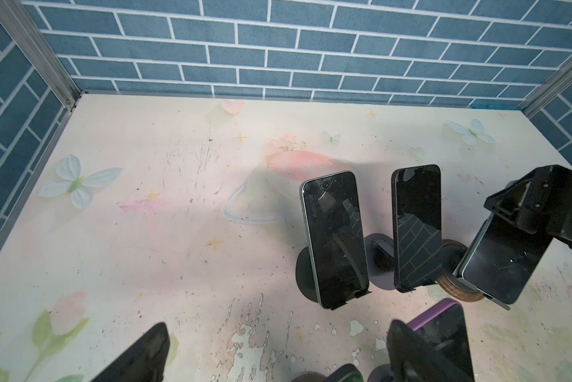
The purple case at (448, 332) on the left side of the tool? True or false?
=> False.
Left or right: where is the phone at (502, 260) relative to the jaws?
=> Right.
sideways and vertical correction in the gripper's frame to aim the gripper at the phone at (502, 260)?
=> Right: 29.3 centimeters / down: 10.0 centimeters.
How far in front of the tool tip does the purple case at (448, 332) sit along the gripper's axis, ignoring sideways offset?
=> About 5.4 centimeters.
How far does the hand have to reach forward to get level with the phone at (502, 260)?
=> About 15.8 centimeters.
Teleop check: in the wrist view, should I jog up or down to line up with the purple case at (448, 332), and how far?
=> Down: 8.0 centimeters.
